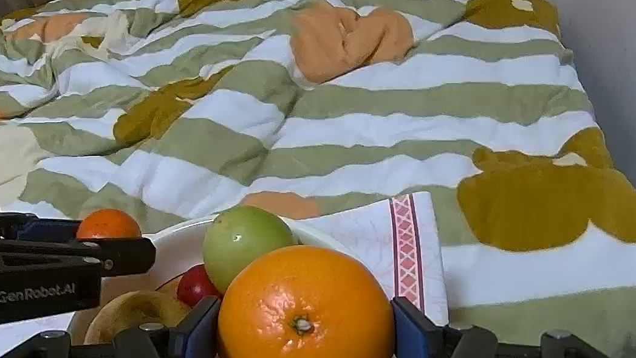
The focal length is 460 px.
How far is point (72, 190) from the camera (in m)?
0.65
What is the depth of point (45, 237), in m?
0.21
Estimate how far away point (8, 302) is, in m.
0.12
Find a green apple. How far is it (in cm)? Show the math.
Position in the image: (240, 233)
Endpoints: (204, 265), (275, 215)
Apparent size = √((275 − 204)² + (265 − 215)²) = 87 px
Real size ≈ 5.0 cm
Distance = focal length × real size ÷ apparent size = 460 × 5.0 ÷ 87 = 26.4 cm
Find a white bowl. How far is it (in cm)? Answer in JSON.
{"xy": [179, 244], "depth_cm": 28.6}
